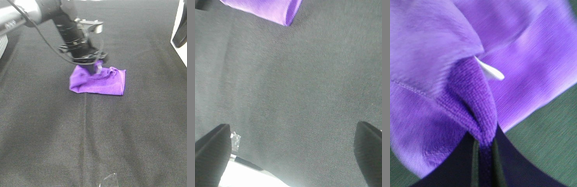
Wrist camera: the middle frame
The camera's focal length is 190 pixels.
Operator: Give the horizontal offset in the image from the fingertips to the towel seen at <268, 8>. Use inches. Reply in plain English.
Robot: With respect to the gripper tips, the lateral displacement of the towel seen at <268, 8> is 1.3 in left.
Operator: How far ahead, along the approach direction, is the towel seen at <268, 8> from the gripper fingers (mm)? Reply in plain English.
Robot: Ignoring sideways offset, the towel seen at <268, 8> is ahead of the fingertips along the gripper's pointing direction by 260 mm.
